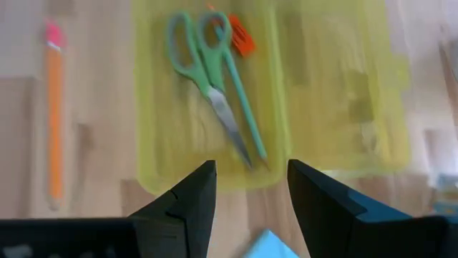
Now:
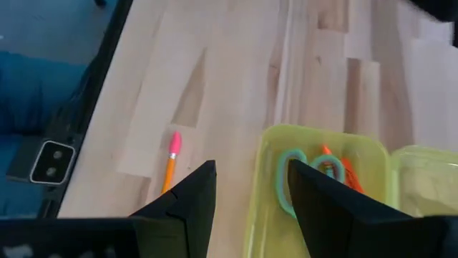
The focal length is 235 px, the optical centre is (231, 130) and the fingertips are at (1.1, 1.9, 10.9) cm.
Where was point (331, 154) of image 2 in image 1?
[217, 12]
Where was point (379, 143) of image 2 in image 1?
out of view
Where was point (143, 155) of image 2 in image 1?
[20, 52]
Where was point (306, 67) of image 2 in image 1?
out of view
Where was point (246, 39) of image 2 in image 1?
out of view
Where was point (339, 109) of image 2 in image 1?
out of view
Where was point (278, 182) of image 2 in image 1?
[167, 49]
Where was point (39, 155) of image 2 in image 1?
out of view
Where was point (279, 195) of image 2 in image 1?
[171, 60]
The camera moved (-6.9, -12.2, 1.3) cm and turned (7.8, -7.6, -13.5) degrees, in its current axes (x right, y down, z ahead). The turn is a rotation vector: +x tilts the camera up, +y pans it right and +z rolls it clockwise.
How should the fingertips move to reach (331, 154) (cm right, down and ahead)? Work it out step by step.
In image 1: (217, 12)
Lens distortion: small
Corrected for the turn = (217, 12) rotated by (-7.8, 7.6, 13.5) degrees = (271, 52)
Shift in y = 52 − 154 = -102 px
Pixels from centre = 52 − 130 = -78 px
Depth = (focal length × move down − pixels from centre × move ahead) ÷ shift = (235 × (-12.2) − (-78) × 1.3) ÷ (-102) = (-2867 − (-101.4)) ÷ (-102) = -2765.6 ÷ (-102) = 27.1 cm
Right of the camera = (x − centre x) × depth ÷ focal length = (331 − 231) × 27.1 ÷ 235 = 11.5 cm
Down from the camera = (y − centre y) × depth ÷ focal length = (154 − 130) × 27.1 ÷ 235 = 2.8 cm
Offset = (right, down, depth) − fingertips = (11.5, 2.8, 27.1) − (1.1, 1.9, 10.9) = (10.4, 0.9, 16.2) cm
Between the fingers? no
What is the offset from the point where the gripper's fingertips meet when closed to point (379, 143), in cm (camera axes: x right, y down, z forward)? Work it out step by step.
In image 1: out of view, so can't triangulate
Depth ≈ 25.7 cm
Right of the camera ≈ 16.4 cm
Down from the camera ≈ 1.5 cm
Offset = (right, down, depth) − fingertips = (16.4, 1.5, 25.7) − (1.1, 1.9, 10.9) = (15.3, -0.4, 14.8) cm
Between the fingers? no
